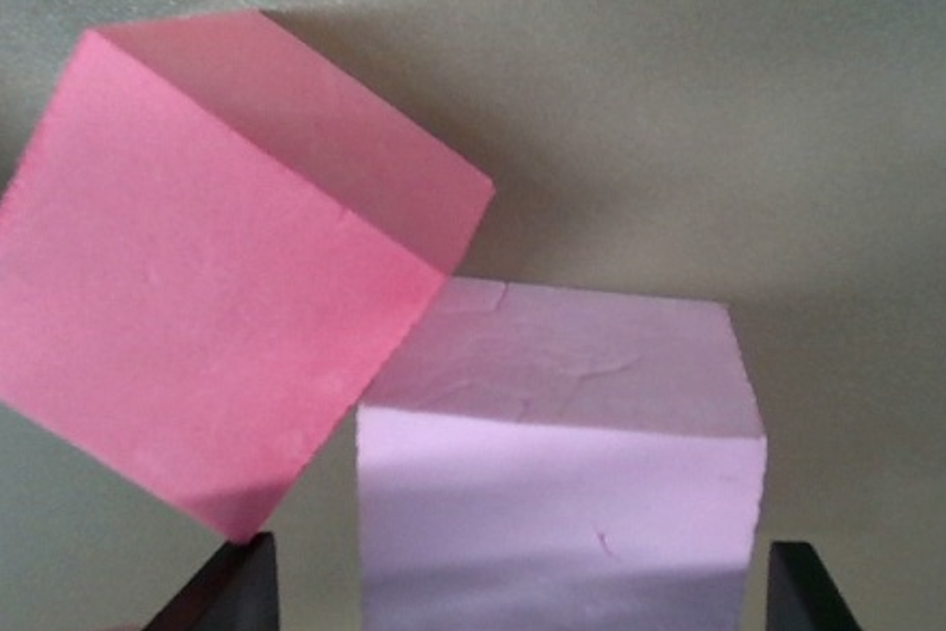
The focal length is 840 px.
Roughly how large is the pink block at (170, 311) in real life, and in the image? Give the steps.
Real span: about 8.0 cm
Opposite edges: (86, 450), (324, 60)
Span in pixels = sqrt((324 - 86)^2 + (450 - 60)^2) = 457 px
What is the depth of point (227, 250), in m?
0.120
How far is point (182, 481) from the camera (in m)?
0.133
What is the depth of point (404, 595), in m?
0.136
